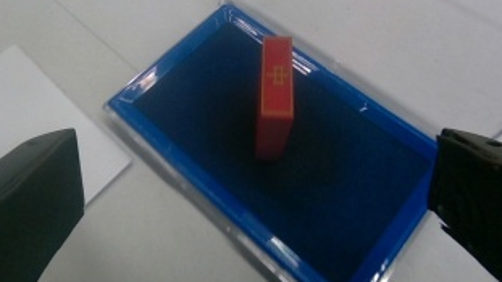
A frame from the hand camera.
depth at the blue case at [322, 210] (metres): 0.138
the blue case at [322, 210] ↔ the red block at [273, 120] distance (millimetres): 50
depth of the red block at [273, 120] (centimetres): 11.1
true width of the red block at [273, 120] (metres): 0.011
